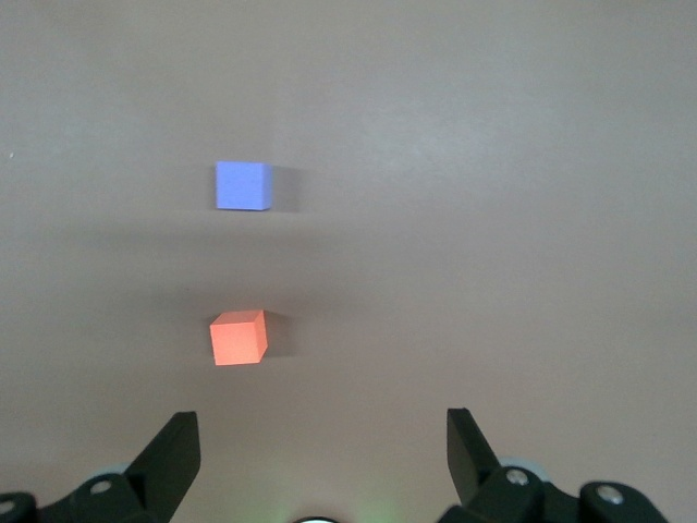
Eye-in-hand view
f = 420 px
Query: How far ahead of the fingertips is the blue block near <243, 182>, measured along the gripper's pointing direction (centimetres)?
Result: The blue block near <243, 182> is 39.7 cm ahead.
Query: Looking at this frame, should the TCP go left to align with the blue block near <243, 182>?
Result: Yes.
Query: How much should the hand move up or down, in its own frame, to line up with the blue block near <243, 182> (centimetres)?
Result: It's 11.9 cm up in the gripper's frame.
